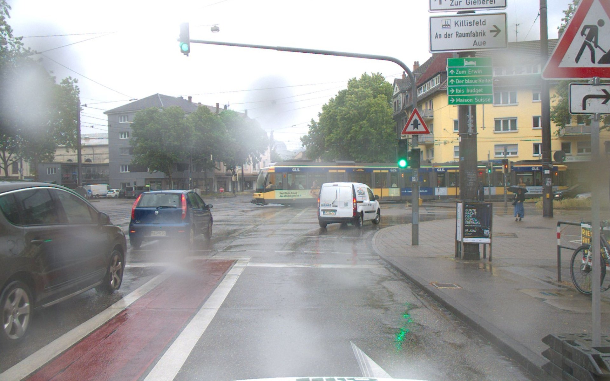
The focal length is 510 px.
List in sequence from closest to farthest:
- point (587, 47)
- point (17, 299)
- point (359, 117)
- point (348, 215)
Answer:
point (587, 47) → point (17, 299) → point (348, 215) → point (359, 117)

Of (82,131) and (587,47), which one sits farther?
(82,131)

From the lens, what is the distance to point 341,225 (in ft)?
66.0

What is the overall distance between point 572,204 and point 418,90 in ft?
86.9

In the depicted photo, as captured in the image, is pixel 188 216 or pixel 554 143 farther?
pixel 554 143

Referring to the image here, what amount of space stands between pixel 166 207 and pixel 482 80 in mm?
8082

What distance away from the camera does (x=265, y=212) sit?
38630 mm

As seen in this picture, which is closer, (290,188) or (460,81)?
(460,81)

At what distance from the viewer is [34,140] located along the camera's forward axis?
7237 cm

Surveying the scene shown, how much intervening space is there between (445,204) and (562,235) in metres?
3.24

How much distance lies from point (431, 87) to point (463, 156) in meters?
1.68

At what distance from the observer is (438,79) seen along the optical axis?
11.7 metres

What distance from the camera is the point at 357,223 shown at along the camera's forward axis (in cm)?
2013

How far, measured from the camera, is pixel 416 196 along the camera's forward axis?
44.3 meters

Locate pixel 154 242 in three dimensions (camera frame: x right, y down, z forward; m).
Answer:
(-3.91, 1.31, 12.92)

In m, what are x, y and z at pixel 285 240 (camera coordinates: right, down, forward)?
(-0.75, 1.53, 15.62)

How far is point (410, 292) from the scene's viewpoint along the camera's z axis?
7839mm

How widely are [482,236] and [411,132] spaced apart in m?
4.24

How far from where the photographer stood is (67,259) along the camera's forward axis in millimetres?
5897

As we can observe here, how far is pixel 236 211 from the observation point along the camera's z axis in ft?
105

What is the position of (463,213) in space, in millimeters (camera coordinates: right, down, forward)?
(3497, 571, 11708)

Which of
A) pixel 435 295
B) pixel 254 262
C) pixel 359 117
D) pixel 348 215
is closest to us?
pixel 435 295

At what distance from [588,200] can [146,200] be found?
30.4 meters
